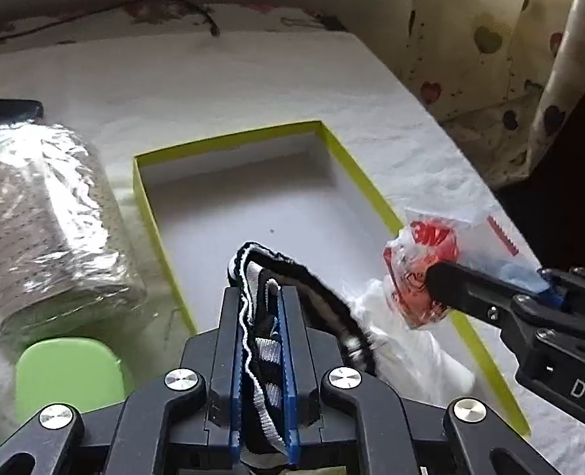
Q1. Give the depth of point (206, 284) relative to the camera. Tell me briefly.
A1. It's about 241 mm away.

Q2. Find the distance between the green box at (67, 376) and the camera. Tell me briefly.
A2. Roughly 139 mm.

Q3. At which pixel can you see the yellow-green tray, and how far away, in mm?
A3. (363, 183), 287 mm

